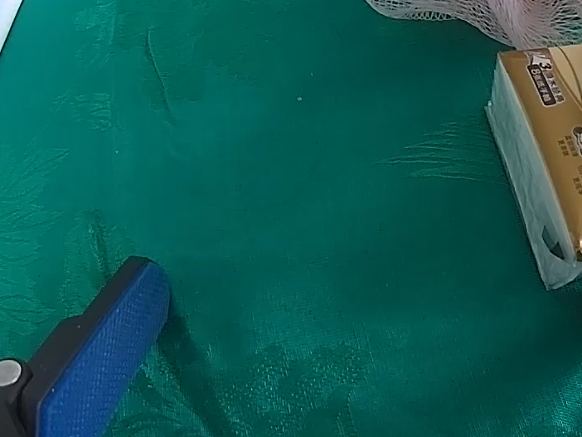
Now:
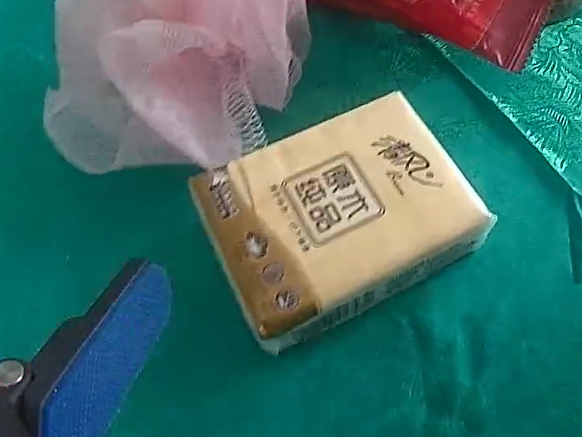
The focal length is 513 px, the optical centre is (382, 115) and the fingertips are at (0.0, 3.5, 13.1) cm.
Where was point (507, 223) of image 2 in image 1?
out of view
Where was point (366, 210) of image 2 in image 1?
out of view
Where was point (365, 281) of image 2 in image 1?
out of view
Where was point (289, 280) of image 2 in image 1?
out of view
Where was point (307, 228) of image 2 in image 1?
out of view
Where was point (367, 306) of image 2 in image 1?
out of view
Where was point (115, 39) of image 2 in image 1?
out of view
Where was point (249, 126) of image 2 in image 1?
[570, 21]
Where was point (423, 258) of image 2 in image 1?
out of view
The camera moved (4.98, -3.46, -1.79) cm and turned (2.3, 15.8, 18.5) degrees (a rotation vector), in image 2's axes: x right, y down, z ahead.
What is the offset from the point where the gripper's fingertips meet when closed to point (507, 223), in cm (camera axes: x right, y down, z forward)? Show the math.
Same point in image 1: out of view, so can't triangulate
Estimated depth ≈ 16.6 cm
Right of the camera ≈ 4.2 cm
Down from the camera ≈ 3.6 cm
From the fingertips = (right, down, depth) - fingertips = (4.2, 3.6, 16.6) - (0.0, 3.5, 13.1) = (4.2, 0.1, 3.5) cm
Between the fingers? no
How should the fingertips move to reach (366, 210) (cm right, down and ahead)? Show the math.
Same point in image 1: out of view, so can't triangulate
Estimated depth ≈ 14.1 cm
Right of the camera = (x - centre x) × depth / focal length = (366 - 382) × 14.1 / 513 = -0.4 cm
Down from the camera = (y - centre y) × depth / focal length = (210 - 115) × 14.1 / 513 = 2.6 cm
From the fingertips = (right, down, depth) - fingertips = (-0.4, 2.6, 14.1) - (0.0, 3.5, 13.1) = (-0.4, -0.9, 1.0) cm
Between the fingers? maybe
